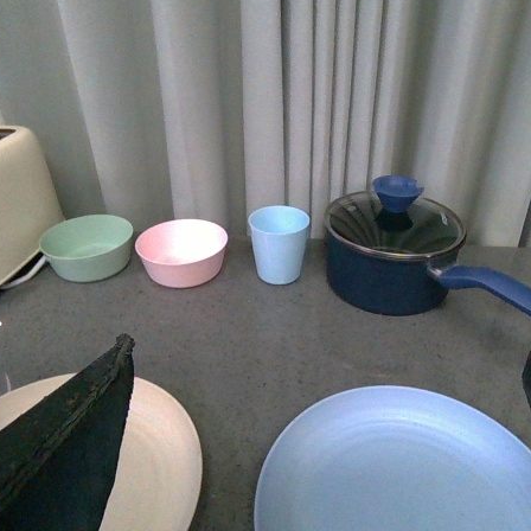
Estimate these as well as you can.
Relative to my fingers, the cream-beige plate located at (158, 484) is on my left.
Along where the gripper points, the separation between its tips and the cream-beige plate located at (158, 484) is 14.4 centimetres.
